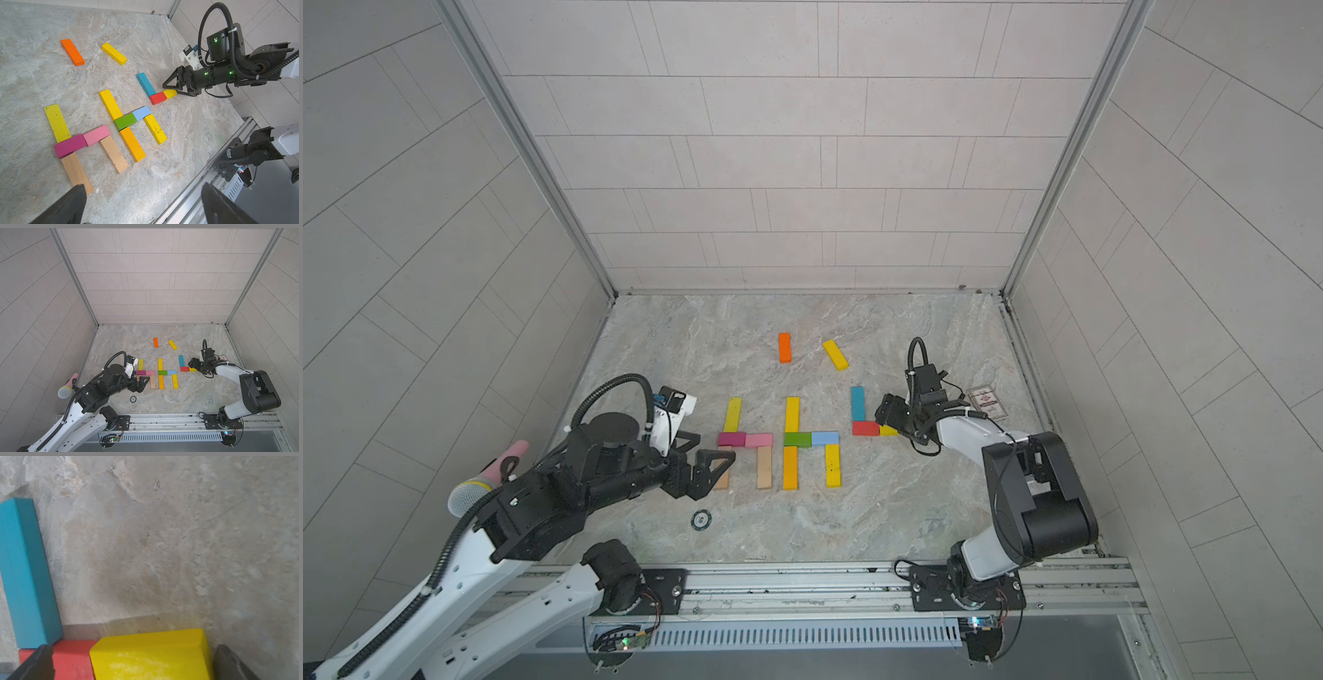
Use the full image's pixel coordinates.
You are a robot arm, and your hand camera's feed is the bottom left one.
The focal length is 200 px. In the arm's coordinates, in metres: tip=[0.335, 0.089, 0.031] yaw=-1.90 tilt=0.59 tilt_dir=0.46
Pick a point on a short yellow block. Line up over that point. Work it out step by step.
Short yellow block: at (154, 666)
Spot straight below the gripper: (135, 649)
Offset right in the image ~ 0.010 m
Offset up in the image ~ -0.005 m
Image right, in the arm's axes = (cos(yaw), sin(yaw)) = (cos(-1.90), sin(-1.90)) = (-0.323, -0.946)
Image up, in the arm's axes = (-sin(yaw), cos(yaw)) = (0.946, -0.323)
Move = offset right * image right + offset up * image up = 0.010 * (-0.323, -0.946) + (-0.005) * (0.946, -0.323) = (-0.008, -0.008) m
Goal = tip + move = (0.335, 0.089) + (-0.008, -0.008) = (0.327, 0.081) m
Length of the move = sqrt((-0.008)**2 + (-0.008)**2) = 0.011 m
Lined up to begin with (within 0.02 m)? 0.011 < 0.02, so yes
